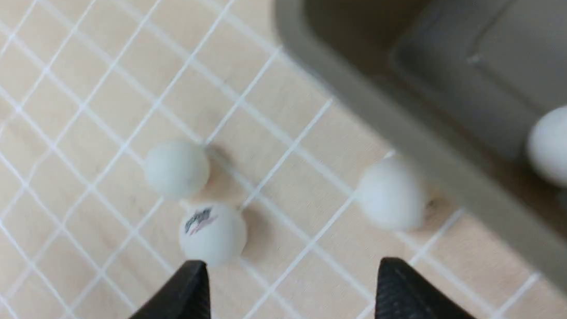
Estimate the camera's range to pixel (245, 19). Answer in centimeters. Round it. Maybe 31 cm.
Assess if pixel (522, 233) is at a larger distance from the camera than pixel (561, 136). No
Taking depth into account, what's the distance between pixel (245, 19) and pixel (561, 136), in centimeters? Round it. Straight line: 19 cm.
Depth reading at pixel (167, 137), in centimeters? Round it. About 32 cm.
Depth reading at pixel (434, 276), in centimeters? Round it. About 25 cm from the camera.
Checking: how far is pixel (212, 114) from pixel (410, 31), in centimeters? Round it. 13 cm
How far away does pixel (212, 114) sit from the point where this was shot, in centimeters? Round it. 31 cm or so.
